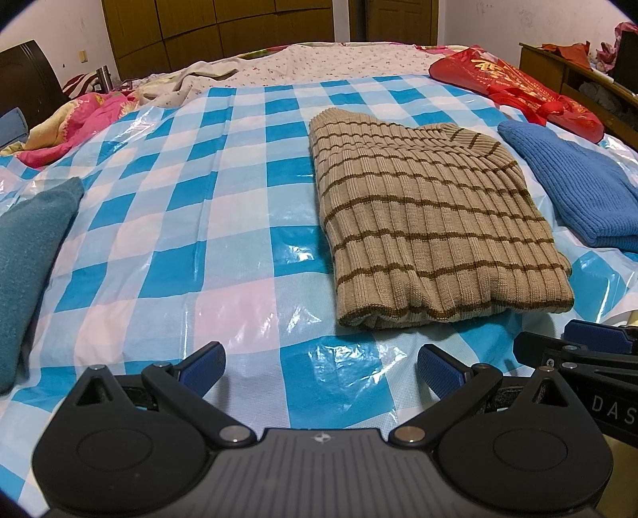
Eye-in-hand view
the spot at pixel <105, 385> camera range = 0.067 m
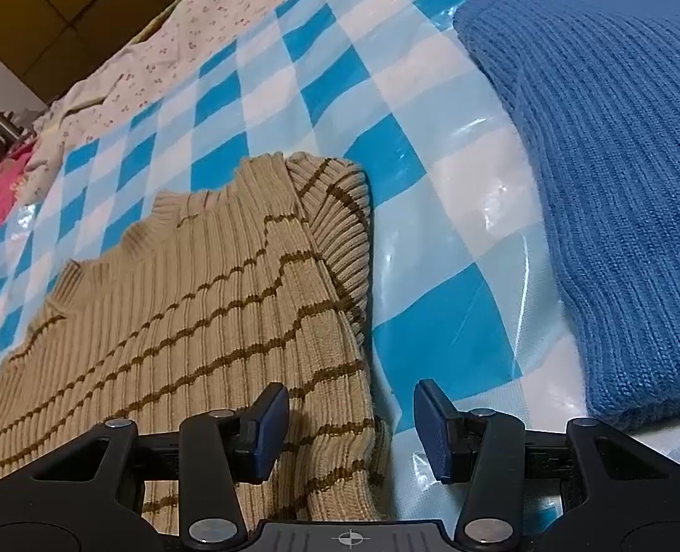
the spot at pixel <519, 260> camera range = 0.167 m
